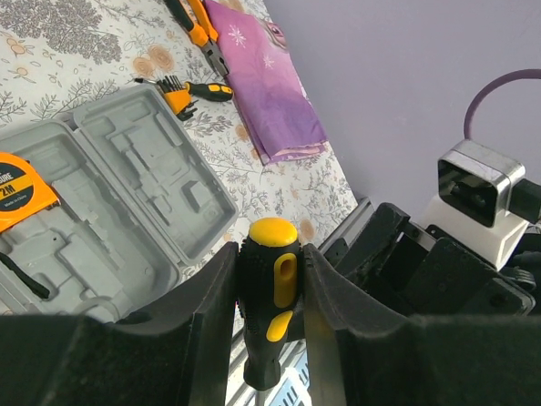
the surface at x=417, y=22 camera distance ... 684 mm
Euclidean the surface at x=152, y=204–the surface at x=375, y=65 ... 585 mm
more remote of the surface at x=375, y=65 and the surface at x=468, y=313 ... the surface at x=375, y=65
